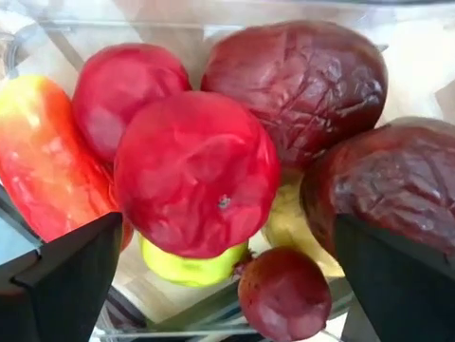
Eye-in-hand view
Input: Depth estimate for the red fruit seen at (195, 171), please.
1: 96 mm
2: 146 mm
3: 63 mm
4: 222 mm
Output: 1: 96 mm
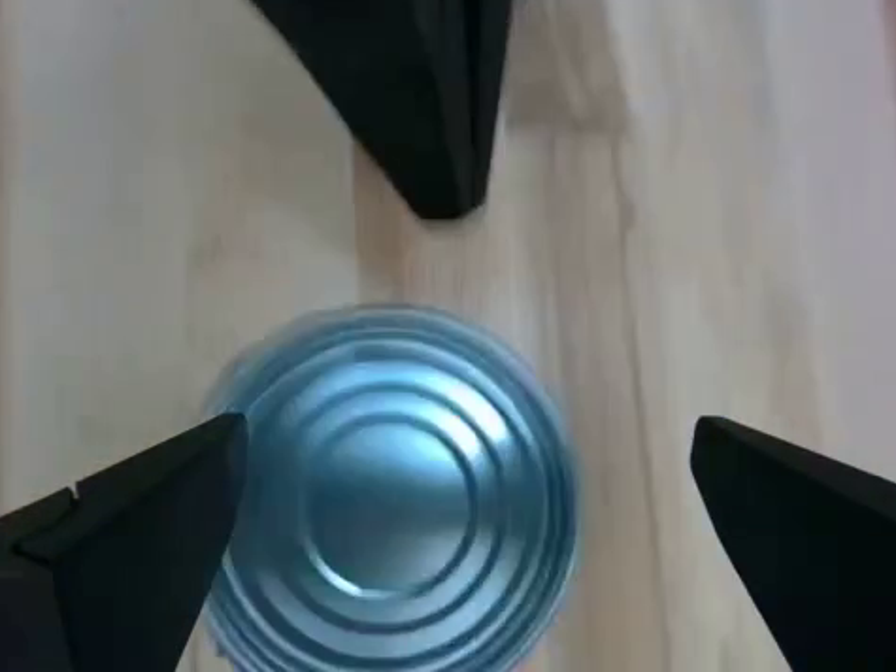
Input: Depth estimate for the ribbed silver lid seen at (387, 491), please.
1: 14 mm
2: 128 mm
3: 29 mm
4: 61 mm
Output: 2: 128 mm
